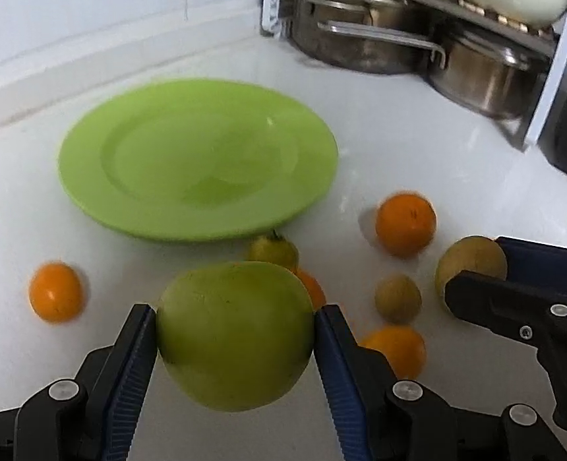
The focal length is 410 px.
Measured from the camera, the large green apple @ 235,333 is 4.0 inches away.
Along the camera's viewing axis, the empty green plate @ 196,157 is 12.3 inches out.
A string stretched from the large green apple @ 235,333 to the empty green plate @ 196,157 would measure 9.2 inches.
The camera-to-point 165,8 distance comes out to 16.6 inches.
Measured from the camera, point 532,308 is 4.6 inches away.
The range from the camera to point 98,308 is 8.2 inches.
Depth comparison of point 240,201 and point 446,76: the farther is point 446,76.
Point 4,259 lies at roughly 8.7 inches from the camera.
